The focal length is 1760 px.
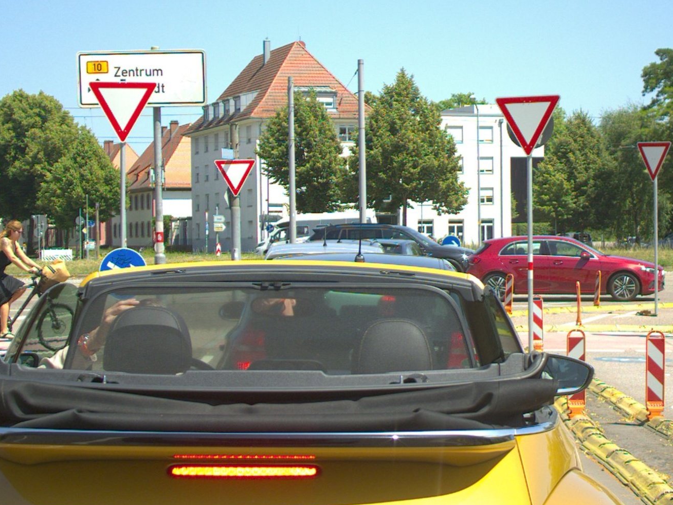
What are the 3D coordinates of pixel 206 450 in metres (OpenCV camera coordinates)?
(-0.27, 0.40, 3.62)

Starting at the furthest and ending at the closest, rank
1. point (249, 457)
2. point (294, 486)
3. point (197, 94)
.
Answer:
point (197, 94)
point (249, 457)
point (294, 486)

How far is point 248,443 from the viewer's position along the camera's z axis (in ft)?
11.7

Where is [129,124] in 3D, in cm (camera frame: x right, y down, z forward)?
(-251, -155, 2143)

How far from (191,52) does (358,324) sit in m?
21.2

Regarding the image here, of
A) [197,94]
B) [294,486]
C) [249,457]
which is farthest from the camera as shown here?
[197,94]

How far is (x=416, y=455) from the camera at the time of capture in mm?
3650

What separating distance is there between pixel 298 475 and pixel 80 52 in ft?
73.8

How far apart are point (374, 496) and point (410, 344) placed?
3.86ft

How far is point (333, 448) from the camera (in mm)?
3615

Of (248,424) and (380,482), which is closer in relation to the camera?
(380,482)

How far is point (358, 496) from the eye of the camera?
11.3 ft

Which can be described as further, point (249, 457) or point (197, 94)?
point (197, 94)

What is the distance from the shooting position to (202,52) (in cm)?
2557

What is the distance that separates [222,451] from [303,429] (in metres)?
0.21

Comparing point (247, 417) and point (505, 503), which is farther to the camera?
point (247, 417)

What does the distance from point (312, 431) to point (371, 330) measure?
0.99 meters

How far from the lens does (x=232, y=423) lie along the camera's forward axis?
373 centimetres

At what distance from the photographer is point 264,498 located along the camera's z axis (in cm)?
353

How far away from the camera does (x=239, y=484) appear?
3386 mm

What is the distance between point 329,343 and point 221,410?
0.89m

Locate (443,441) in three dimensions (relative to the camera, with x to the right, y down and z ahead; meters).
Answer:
(0.22, 0.39, 3.64)

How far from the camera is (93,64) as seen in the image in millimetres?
25463
